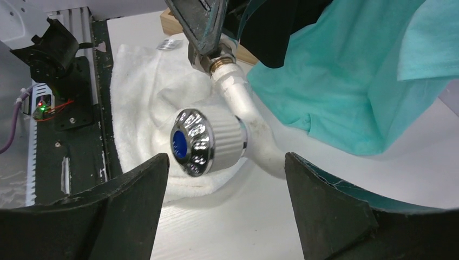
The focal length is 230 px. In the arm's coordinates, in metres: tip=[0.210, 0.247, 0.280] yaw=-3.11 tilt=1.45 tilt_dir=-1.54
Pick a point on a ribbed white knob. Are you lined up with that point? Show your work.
Ribbed white knob: pixel (208, 134)
Going straight down, the gripper lands at: (225, 157)
Gap right in the image ≈ -0.010 m
Gap up in the image ≈ -0.003 m
Image right, in the arm's axes = (cos(yaw), sin(yaw)) = (cos(-3.11), sin(-3.11)) = (-1.000, -0.032)
Image up, in the arm's axes = (-sin(yaw), cos(yaw)) = (0.032, -1.000)
Move = gap right * image right + gap up * image up = -0.010 * (-1.000, -0.032) + (-0.003) * (0.032, -1.000) = (0.010, 0.003) m
Goal = tip + move = (0.210, 0.247) + (0.010, 0.003) = (0.220, 0.250) m
Length of the move = sqrt(0.010^2 + 0.003^2) = 0.010 m
Lined up (within 0.02 m)? 0.010 < 0.02, so yes
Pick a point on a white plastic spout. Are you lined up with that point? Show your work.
White plastic spout: pixel (230, 81)
Going straight down, the gripper lands at: (225, 157)
Gap right in the image ≈ 0.003 m
Gap up in the image ≈ 0.056 m
Image right, in the arm's axes = (cos(yaw), sin(yaw)) = (cos(-3.11), sin(-3.11)) = (-1.000, -0.032)
Image up, in the arm's axes = (-sin(yaw), cos(yaw)) = (0.032, -1.000)
Move = gap right * image right + gap up * image up = 0.003 * (-1.000, -0.032) + 0.056 * (0.032, -1.000) = (-0.001, -0.056) m
Goal = tip + move = (0.210, 0.247) + (-0.001, -0.056) = (0.209, 0.191) m
Length of the move = sqrt((-0.001)^2 + (-0.056)^2) = 0.056 m
Lined up (within 0.02 m)? 0.056 >= 0.02, so no
